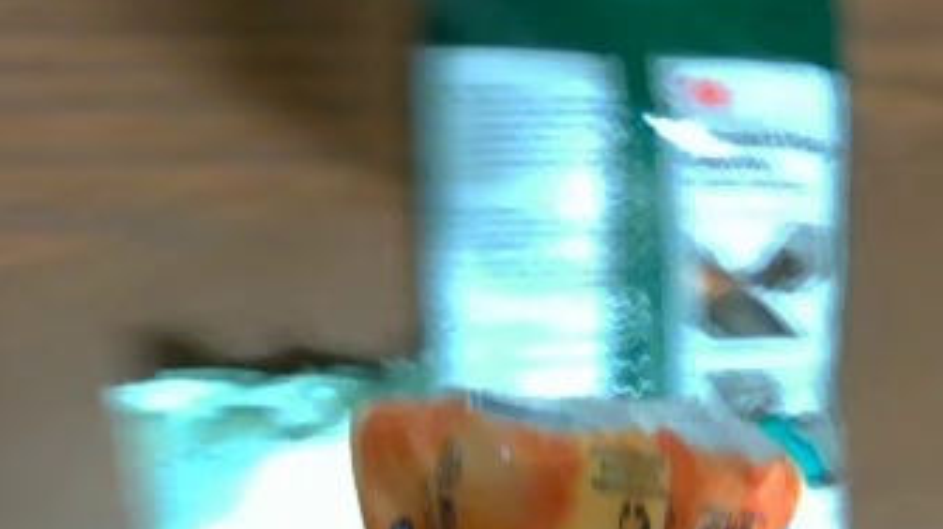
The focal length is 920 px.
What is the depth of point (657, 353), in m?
0.280
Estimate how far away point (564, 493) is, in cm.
7.5
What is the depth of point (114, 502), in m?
0.262
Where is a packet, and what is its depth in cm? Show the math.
Pixel: (631, 74)
Endpoints: (436, 381), (835, 379)
Size in the image = √((835 - 436)² + (381 - 379)²) = 399 px
Real size ≈ 13.1 cm
Depth = focal length × real size / size in the image = 920 × 13.1 / 399 = 30.2 cm
